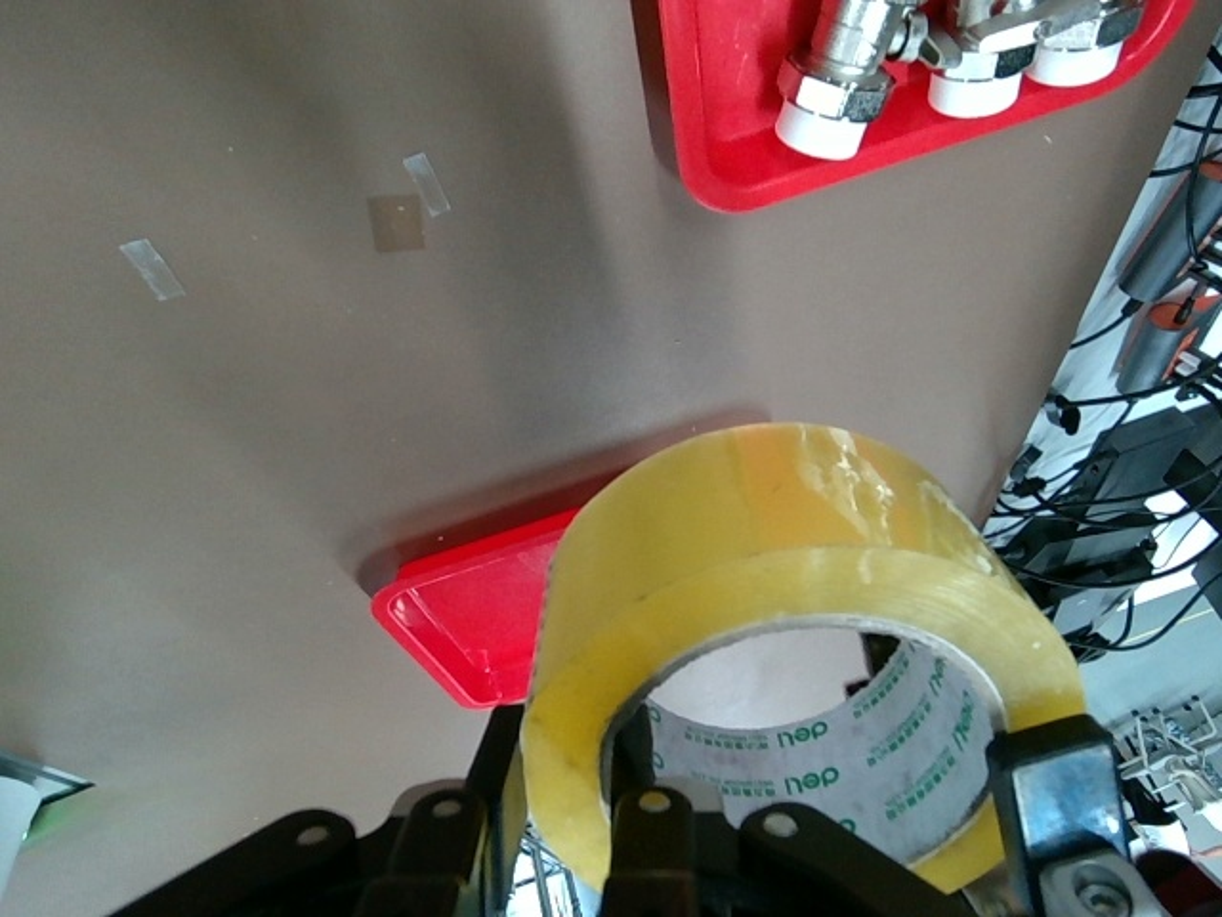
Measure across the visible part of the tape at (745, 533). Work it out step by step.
Real span ≈ 9.9 cm
Edge pixels: (538, 653), (1072, 659)
Span in the image = √((1072 - 538)² + (659 - 653)²) = 534 px
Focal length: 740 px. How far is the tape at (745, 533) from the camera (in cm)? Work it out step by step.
Depth = focal length × real span / span in the image = 740 × 9.9 / 534 = 13.7 cm
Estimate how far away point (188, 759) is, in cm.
67.6
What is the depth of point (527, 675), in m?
0.689
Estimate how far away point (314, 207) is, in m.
0.332
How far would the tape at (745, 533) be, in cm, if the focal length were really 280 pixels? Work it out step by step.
Depth = focal length × real span / span in the image = 280 × 9.9 / 534 = 5.2 cm
